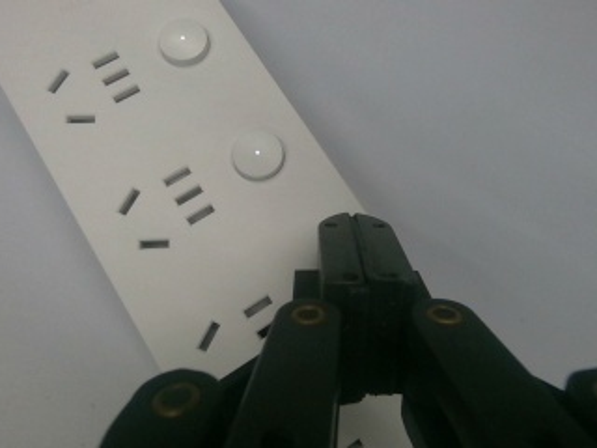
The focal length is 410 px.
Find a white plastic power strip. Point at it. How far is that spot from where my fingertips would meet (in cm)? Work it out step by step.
Where the fingertips would meet: pixel (337, 247), depth ≈ 11.2 cm
White plastic power strip: pixel (200, 182), depth ≈ 11.2 cm
Forward = object depth - fingertip depth = 11.2 - 11.2 = 0.0 cm
Right of the fingertips ≈ -3.8 cm
Down from the fingertips ≈ -1.8 cm
Total distance = sqrt(forward^2 + right^2 + down^2) = sqrt(0.0^2 + (-3.8)^2 + (-1.8)^2) = 4.2 cm
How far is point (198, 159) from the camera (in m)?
0.113
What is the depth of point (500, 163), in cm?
15.5
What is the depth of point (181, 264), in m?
0.106
